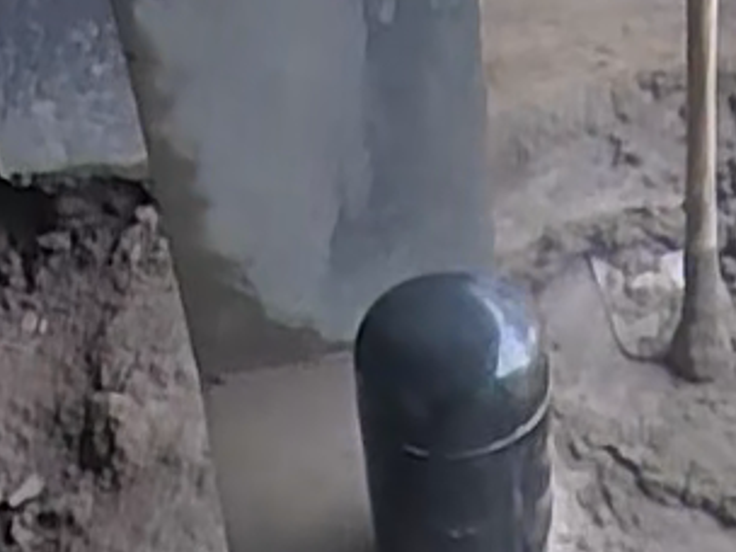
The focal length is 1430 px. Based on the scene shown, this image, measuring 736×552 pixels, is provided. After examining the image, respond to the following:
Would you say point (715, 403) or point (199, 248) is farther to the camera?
point (715, 403)

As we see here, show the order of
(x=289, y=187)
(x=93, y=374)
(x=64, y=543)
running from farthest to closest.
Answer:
(x=93, y=374) > (x=64, y=543) > (x=289, y=187)

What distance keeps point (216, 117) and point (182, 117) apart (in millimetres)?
13

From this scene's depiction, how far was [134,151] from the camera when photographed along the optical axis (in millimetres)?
1702

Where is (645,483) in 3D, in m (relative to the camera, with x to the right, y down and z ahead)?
(0.311, 0.231, 1.636)

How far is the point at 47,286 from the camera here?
1871 mm

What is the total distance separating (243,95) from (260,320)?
4.59 inches

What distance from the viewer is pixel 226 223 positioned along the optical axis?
23.33 inches

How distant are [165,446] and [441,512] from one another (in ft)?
3.608

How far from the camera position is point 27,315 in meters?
1.822

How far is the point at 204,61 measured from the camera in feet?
1.759

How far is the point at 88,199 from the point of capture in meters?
1.817

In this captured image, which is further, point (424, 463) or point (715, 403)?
point (715, 403)

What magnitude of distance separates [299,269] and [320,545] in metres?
0.117

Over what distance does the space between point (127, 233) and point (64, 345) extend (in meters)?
0.168

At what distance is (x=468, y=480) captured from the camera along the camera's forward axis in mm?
483

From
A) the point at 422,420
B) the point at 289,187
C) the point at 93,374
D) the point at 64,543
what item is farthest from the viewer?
the point at 93,374

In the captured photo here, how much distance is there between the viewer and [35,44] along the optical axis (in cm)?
162.6

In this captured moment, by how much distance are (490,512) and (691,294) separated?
1297mm

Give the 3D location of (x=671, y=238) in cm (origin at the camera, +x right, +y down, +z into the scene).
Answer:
(38.7, -4.9, 183.8)

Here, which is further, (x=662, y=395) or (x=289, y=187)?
(x=662, y=395)

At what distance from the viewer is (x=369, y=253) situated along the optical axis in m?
0.611

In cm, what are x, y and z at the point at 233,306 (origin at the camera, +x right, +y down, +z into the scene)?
(-5.9, 1.3, 62.1)
